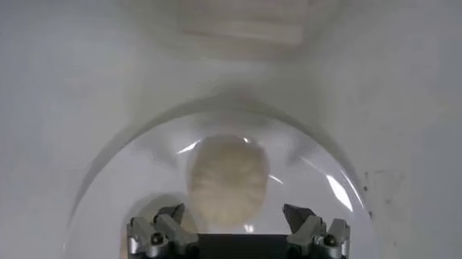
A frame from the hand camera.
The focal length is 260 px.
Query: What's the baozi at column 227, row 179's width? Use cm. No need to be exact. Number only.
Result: 8
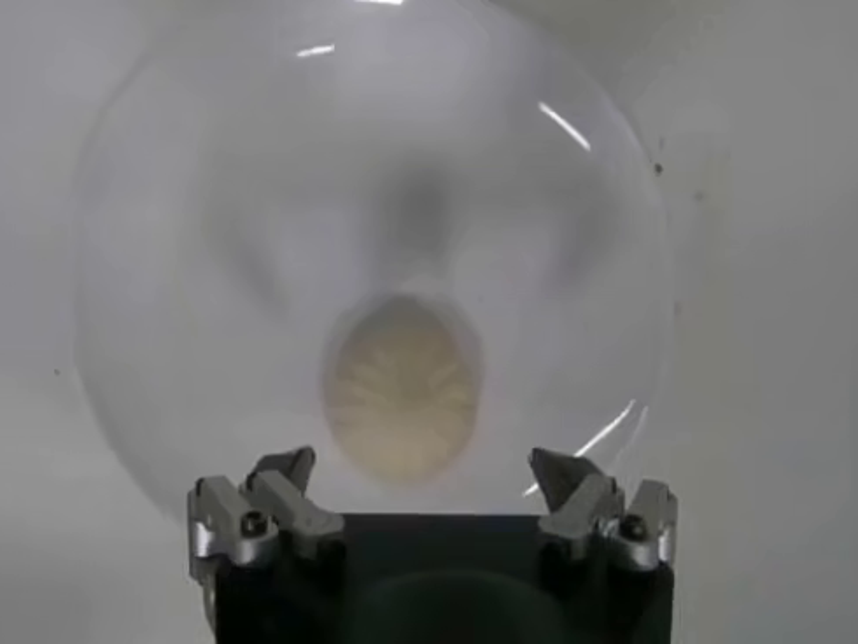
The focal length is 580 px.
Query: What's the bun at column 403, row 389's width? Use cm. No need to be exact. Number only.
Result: 9
